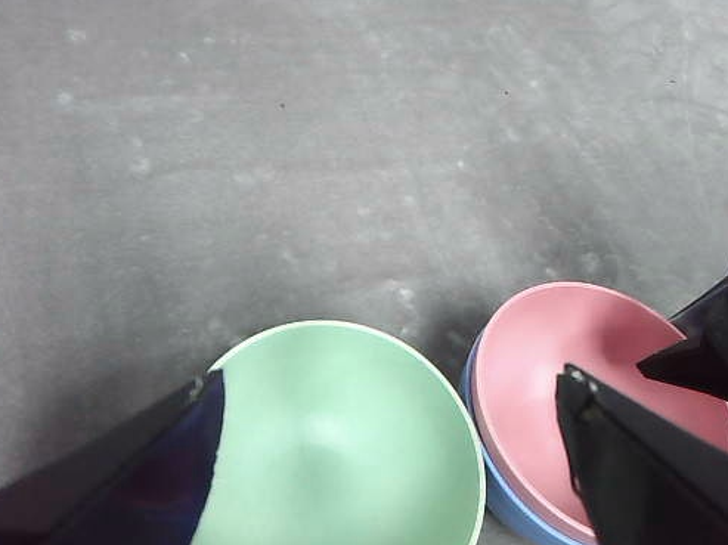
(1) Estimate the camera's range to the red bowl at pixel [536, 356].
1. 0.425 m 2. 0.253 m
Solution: 1
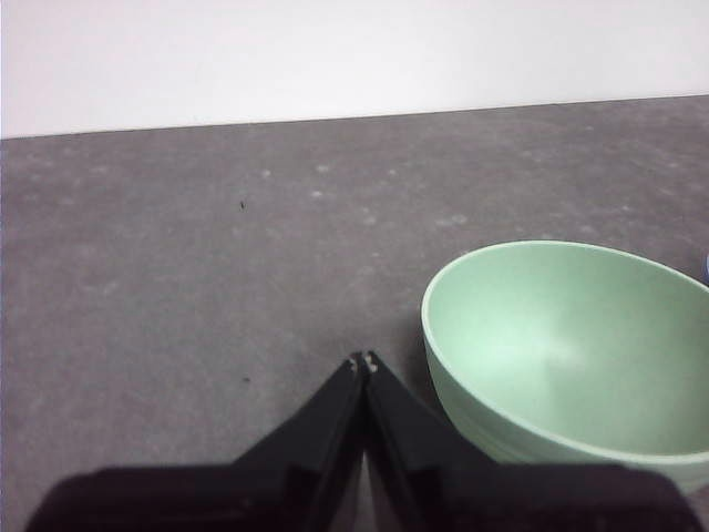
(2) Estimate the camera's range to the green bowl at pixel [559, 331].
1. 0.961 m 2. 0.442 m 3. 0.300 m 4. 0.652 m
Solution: 3
